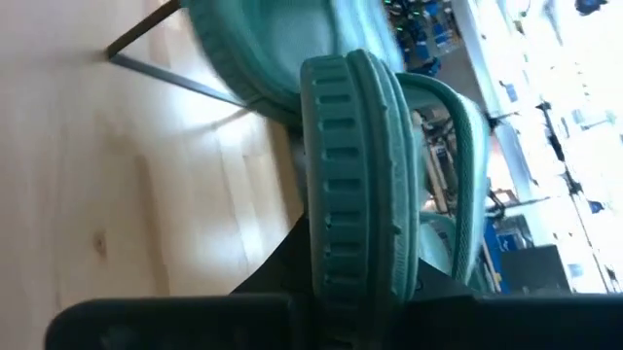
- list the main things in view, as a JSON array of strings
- ["teal ribbed item", "second teal item", "light wood surface", "thin dark metal bar", "black gripper fingers", "cluttered background"]
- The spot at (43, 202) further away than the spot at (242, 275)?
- no
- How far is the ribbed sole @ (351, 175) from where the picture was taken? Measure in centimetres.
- 6.2 centimetres
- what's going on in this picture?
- A black gripper is at a teal ribbed item that looks like a shoe, with another teal item behind it, a light wood surface to the left and a bright, cluttered room to the right.
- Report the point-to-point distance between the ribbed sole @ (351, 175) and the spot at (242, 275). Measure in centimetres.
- 30.6 centimetres
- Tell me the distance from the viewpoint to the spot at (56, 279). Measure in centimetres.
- 19.3 centimetres
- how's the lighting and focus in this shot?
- The background is blurry and overexposed on the right, while the closest object is a bit sharper.
